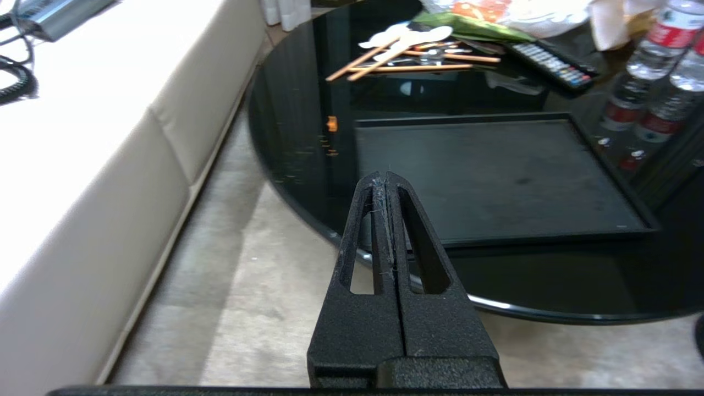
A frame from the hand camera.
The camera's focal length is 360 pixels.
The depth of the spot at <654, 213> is 47.3 cm.
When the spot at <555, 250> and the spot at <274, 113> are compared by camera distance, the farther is the spot at <274, 113>.
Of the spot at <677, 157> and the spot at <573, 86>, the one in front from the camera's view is the spot at <677, 157>.
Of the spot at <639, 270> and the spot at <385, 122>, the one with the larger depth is the spot at <385, 122>.
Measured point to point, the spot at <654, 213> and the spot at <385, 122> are 40.2 cm apart.
